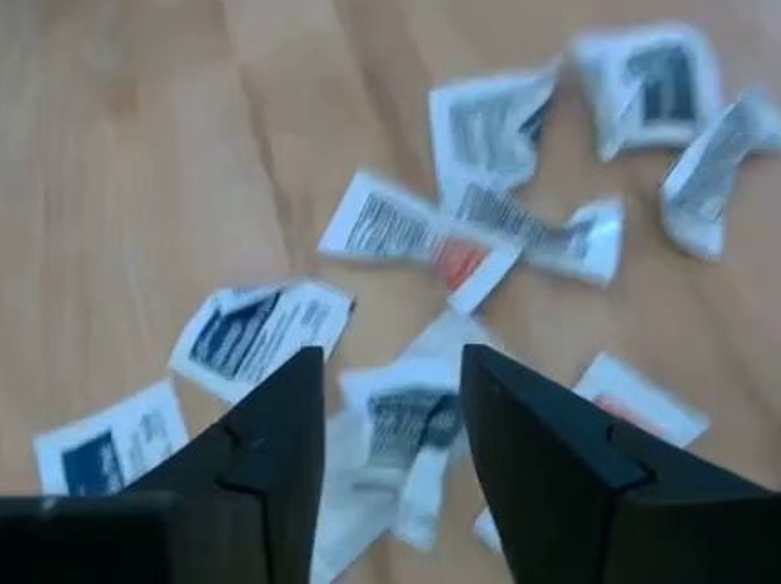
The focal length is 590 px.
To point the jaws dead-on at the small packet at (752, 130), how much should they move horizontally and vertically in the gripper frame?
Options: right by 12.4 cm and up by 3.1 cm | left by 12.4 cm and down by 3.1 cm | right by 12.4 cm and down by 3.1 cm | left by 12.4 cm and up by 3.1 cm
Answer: right by 12.4 cm and up by 3.1 cm
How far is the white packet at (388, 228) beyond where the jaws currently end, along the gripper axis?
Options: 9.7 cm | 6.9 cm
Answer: 9.7 cm
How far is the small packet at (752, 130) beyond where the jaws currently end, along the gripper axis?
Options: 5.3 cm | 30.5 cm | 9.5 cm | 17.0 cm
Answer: 9.5 cm
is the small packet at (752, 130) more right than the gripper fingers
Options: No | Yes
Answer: Yes
